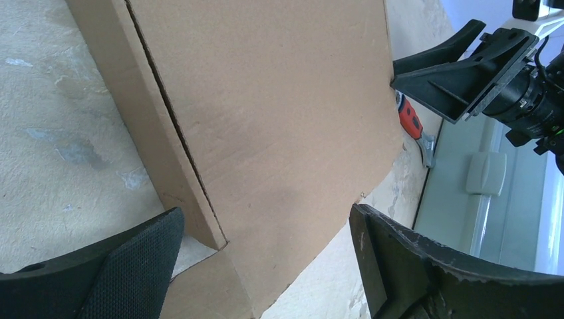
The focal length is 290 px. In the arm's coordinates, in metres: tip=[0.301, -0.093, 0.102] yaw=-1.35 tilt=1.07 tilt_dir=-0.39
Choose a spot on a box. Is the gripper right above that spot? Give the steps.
Box: pixel (247, 80)
Spot straight below the gripper: (234, 200)
Offset right in the picture: about 0.009 m
Offset up in the picture: about 0.073 m
Picture right, in the arm's axes = (cos(yaw), sin(yaw)) = (cos(-1.35), sin(-1.35)) = (0.219, -0.976)
Picture up, in the arm's axes = (-sin(yaw), cos(yaw)) = (0.976, 0.219)
Move = offset right * picture right + offset up * picture up = 0.009 * (0.219, -0.976) + 0.073 * (0.976, 0.219) = (0.073, 0.007) m
Target = tip + move = (0.301, -0.093) + (0.073, 0.007) = (0.374, -0.086) m
Distance to move = sqrt(0.073^2 + 0.007^2) = 0.073 m
Lined up (within 0.02 m)? 0.073 >= 0.02, so no
